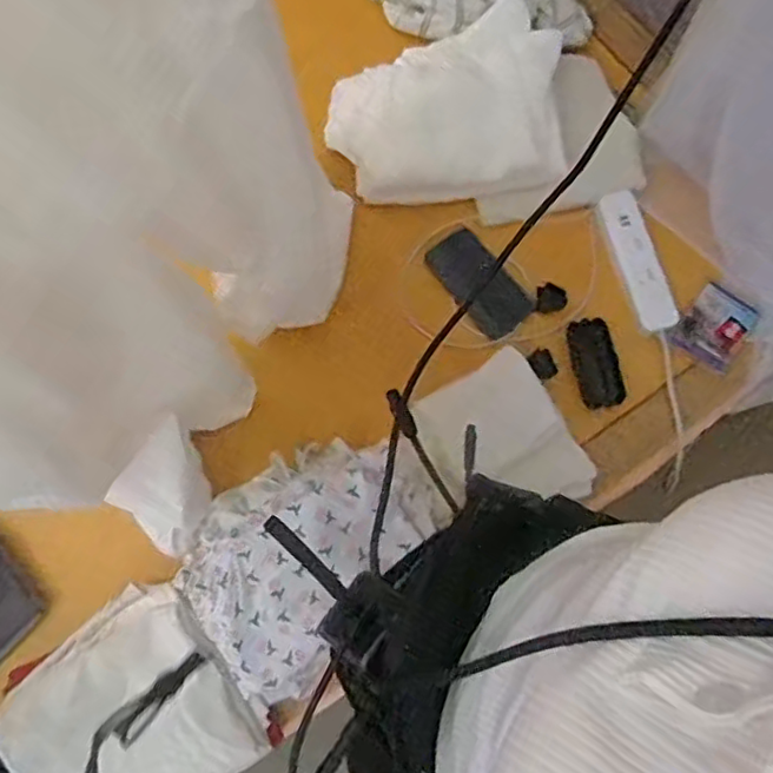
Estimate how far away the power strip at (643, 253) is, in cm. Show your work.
Edge pixels: (610, 193), (664, 332)
Real size ~ 18.9 cm
Size in the image = sqrt((664 - 610)**2 + (332 - 193)**2) = 149 px
Focal length ~ 730 px
Distance from the camera = focal length * real size / size in the image = 730 * 18.9 / 149 = 92.6 cm
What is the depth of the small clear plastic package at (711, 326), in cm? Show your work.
Edge pixels: (735, 295), (691, 355)
Real size ~ 9.5 cm
Size in the image = sqrt((735 - 691)**2 + (355 - 295)**2) = 74 px
Distance from the camera = focal length * real size / size in the image = 730 * 9.5 / 74 = 93.7 cm
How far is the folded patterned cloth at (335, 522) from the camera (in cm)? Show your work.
Edge pixels: (411, 448), (229, 672)
Real size ~ 31.3 cm
Size in the image = sqrt((411 - 229)**2 + (672 - 448)**2) = 289 px
Distance from the camera = focal length * real size / size in the image = 730 * 31.3 / 289 = 79.1 cm
